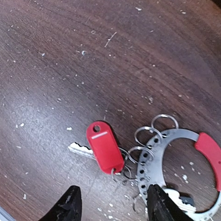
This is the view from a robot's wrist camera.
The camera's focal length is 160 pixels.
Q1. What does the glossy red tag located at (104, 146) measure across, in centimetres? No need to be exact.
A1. About 2 centimetres.

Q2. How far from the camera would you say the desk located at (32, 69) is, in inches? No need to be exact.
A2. About 5 inches.

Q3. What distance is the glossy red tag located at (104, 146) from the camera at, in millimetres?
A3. The glossy red tag located at (104, 146) sits about 132 millimetres away.

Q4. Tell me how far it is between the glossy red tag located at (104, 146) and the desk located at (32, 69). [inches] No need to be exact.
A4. It's about 4 inches.

